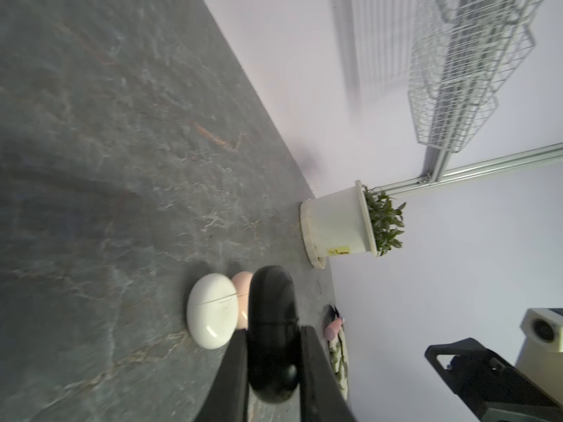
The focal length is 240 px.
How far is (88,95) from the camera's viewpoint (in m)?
0.128

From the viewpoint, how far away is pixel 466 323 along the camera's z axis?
2.319 ft

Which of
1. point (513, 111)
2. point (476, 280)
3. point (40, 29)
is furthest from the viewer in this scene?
point (476, 280)

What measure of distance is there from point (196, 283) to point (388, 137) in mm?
630

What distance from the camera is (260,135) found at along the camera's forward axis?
1.329ft

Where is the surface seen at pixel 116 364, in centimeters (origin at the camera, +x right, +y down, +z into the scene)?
(-8.3, 7.2, 11.5)

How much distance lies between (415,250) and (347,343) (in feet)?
1.181

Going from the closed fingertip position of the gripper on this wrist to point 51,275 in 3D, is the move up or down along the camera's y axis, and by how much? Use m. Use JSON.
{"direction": "up", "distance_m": 0.023}

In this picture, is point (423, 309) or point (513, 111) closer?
point (513, 111)

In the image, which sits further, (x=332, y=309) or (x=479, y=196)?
(x=479, y=196)

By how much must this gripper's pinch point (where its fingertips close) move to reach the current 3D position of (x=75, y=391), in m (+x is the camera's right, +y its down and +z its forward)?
(-0.083, 0.024, 0.002)

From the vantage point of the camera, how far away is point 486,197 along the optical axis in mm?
791

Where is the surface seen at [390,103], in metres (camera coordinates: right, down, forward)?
(0.242, -0.227, 0.545)

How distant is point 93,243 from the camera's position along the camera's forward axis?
0.379 ft

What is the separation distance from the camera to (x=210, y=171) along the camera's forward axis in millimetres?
232

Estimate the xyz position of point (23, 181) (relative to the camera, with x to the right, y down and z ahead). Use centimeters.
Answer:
(-11.0, -1.2, 9.4)

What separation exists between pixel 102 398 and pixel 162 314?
47 millimetres

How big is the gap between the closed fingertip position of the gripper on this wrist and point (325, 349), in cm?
49.0

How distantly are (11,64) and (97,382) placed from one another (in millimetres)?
140

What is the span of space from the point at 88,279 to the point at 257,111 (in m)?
0.368

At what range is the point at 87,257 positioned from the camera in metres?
0.111

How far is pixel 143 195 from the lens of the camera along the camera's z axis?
0.495 feet

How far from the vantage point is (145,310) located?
5.36 inches

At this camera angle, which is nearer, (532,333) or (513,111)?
(532,333)

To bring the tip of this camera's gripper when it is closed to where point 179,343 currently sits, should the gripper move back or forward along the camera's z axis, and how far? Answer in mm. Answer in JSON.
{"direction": "forward", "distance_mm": 60}

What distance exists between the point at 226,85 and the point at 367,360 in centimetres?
81.0

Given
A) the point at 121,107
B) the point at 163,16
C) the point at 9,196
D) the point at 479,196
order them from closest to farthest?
the point at 9,196, the point at 121,107, the point at 163,16, the point at 479,196
